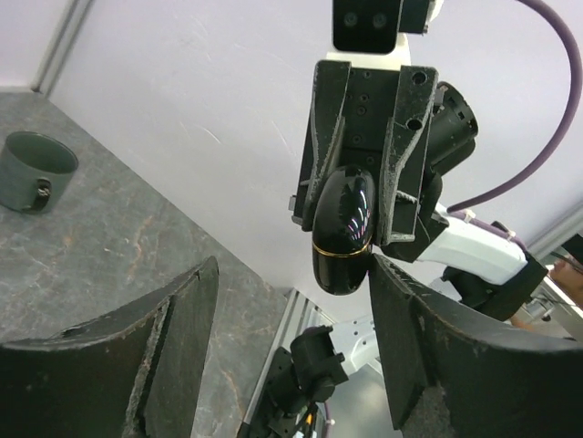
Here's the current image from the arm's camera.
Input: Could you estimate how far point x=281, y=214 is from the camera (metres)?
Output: 0.801
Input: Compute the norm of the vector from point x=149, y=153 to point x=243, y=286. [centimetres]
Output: 36.9
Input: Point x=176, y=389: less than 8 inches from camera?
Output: yes
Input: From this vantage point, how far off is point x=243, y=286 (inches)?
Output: 29.1
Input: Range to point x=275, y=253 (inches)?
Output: 32.9
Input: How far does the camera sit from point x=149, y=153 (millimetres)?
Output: 802
